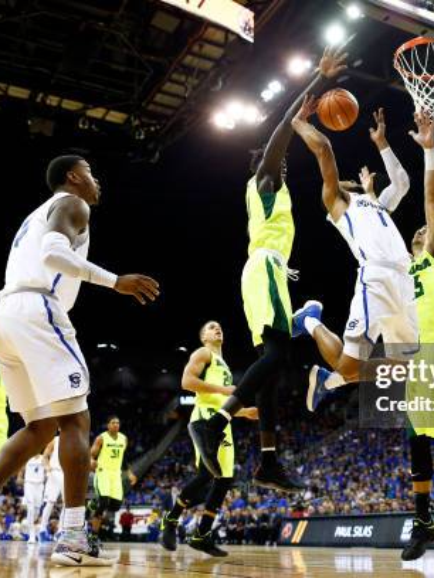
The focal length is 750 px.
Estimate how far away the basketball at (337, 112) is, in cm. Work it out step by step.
Opposite edges: (315, 109), (359, 109)
Physical size ≈ 30.8 cm
Size in the image = 359 - 315 = 44 px
Distance from the camera = focal length × physical size / size in the image = 750 × 30.8 / 44 = 525.0 cm
